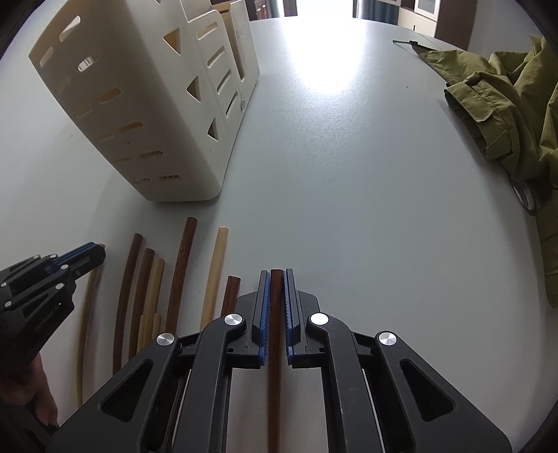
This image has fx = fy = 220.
> If you measured straight from the spot at (132,265) to the spot at (178,230) with a ruler, what would you get? No need to be exact.
~5 centimeters
> Check whether the distance from the camera to the spot at (178,230) exceeds 20 centimeters.
no
> What's the distance from my viewpoint to the spot at (420,170)? No need to be exact.
I'd say 15 centimeters.
> Relative to the spot at (222,196), how far back does the spot at (274,112) sit? No need to be exact.
4 centimeters more distance.
> what depth is the spot at (235,331) at
No need to be exact.
Close to 7 centimeters.
> What's the range from the camera to the spot at (132,265)? No need to be exact.
14 centimeters.
